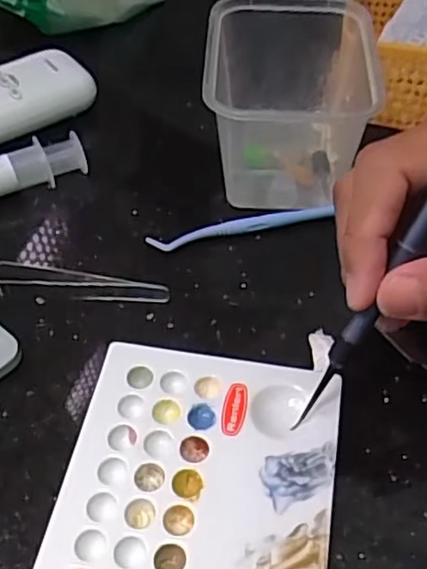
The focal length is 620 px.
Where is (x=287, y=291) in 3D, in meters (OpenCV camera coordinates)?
(0.034, 0.004, 0.286)

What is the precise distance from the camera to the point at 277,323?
0.273 m

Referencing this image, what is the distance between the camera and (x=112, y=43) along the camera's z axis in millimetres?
499

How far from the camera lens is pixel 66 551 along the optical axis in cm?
19.3

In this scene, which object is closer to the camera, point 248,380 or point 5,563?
point 5,563

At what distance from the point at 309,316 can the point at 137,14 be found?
0.333m

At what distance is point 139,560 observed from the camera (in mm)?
191

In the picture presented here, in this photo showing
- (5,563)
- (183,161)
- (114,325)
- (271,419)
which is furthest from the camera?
(183,161)

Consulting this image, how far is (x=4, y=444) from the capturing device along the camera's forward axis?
23.2 cm

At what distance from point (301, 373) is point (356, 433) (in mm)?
31

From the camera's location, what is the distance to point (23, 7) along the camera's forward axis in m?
0.467

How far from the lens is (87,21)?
0.481 metres

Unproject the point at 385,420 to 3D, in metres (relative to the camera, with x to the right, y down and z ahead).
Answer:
(0.068, 0.054, 0.239)

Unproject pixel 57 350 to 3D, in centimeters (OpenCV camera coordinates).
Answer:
(-6.6, 2.9, 26.4)

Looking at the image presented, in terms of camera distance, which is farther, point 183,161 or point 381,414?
point 183,161

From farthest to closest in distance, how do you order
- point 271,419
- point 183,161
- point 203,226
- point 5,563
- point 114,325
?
1. point 183,161
2. point 203,226
3. point 114,325
4. point 271,419
5. point 5,563

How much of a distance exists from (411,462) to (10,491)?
0.492 ft

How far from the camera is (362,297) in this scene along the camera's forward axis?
20.3cm

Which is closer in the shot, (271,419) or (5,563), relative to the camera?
(5,563)

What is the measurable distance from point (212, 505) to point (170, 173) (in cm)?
19.8

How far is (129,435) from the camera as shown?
0.224m

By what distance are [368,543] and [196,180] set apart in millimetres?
206

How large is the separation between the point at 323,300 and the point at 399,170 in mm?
97
